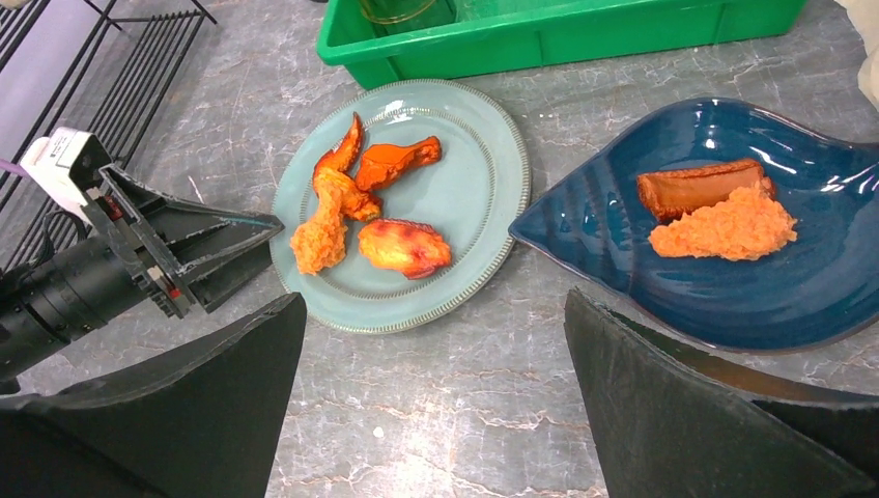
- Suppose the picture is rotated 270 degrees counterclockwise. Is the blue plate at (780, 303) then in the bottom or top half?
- Bottom.
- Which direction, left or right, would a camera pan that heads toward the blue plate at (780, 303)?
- Right.
